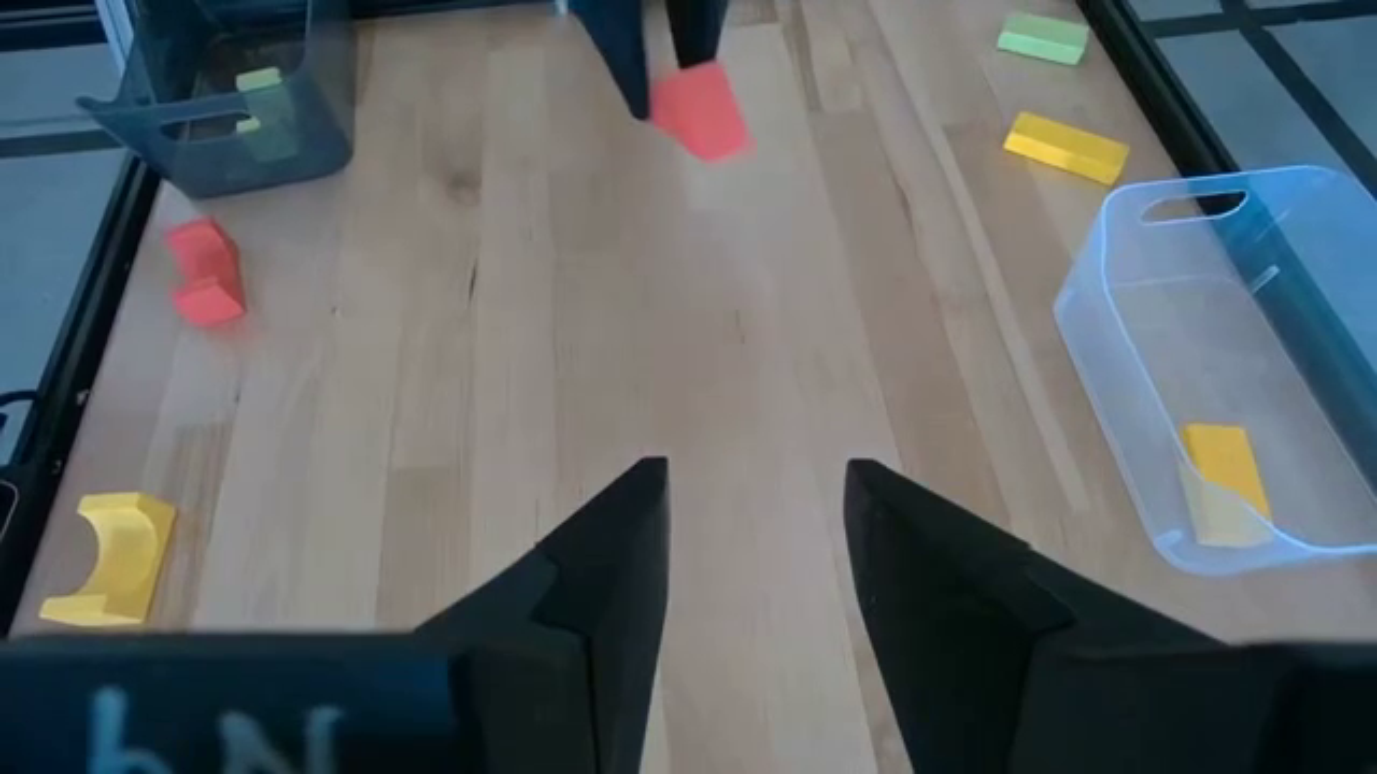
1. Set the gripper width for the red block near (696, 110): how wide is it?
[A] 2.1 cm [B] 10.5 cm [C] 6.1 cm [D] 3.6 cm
[D] 3.6 cm
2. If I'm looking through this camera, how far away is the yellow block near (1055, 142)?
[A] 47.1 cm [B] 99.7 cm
[A] 47.1 cm
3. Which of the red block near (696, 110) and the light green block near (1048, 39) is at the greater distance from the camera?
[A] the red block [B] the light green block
[B] the light green block
